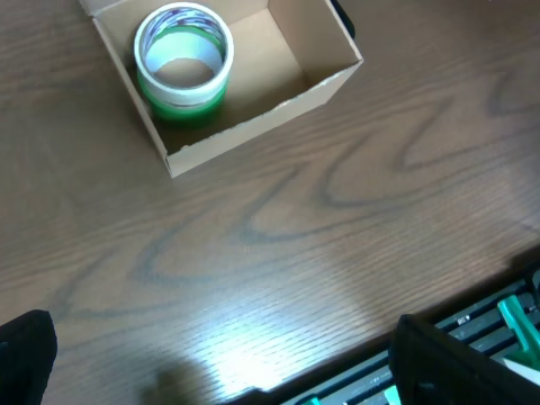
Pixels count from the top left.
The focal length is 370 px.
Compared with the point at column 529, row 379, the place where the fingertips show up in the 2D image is higher.
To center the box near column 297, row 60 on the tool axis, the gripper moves 86 millimetres right and 36 millimetres up.
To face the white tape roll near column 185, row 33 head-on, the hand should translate 36 millimetres left and 65 millimetres up.
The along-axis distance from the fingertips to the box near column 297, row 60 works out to 371 millimetres.
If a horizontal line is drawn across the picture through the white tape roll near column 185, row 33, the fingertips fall below it.
